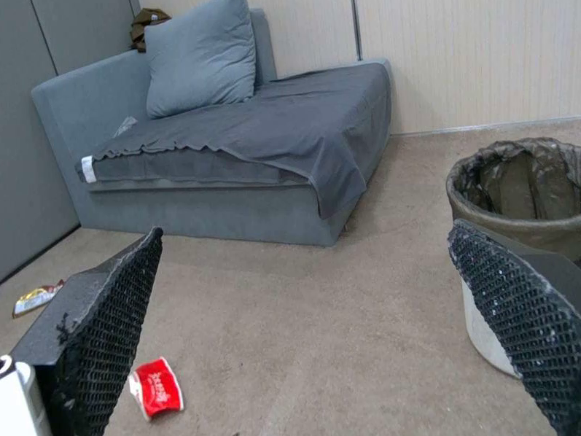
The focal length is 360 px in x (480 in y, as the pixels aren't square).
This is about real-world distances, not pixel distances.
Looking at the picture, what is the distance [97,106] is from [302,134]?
3.841ft

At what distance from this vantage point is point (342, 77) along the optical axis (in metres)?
1.36

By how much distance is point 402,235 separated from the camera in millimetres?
1050

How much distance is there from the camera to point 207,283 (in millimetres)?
1077

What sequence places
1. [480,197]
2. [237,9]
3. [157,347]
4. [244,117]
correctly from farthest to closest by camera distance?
[237,9], [244,117], [157,347], [480,197]

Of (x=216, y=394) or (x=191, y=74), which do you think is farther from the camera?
(x=191, y=74)

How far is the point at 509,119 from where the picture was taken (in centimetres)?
142.5

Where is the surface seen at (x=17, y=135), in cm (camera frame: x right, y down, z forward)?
(-114.5, -25.8, 143.8)

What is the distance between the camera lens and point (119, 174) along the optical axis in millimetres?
1388

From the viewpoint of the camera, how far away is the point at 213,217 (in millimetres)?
1274

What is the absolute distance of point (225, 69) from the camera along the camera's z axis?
153.6 cm

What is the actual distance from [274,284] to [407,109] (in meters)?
0.94

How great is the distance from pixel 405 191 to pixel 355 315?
1.689 feet

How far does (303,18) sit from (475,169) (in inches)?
45.31

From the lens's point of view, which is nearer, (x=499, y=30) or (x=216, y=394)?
(x=216, y=394)

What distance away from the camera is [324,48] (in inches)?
64.41

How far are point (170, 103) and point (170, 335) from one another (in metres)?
1.00

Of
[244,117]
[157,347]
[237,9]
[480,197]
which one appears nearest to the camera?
[480,197]

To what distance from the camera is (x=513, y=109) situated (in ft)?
4.60

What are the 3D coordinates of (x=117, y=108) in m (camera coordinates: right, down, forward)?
(-0.855, -0.405, 1.713)

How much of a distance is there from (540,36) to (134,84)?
1.78m

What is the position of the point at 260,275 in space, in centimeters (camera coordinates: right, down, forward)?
(-8.9, 12.8, 106.4)

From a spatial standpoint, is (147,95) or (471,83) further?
(147,95)
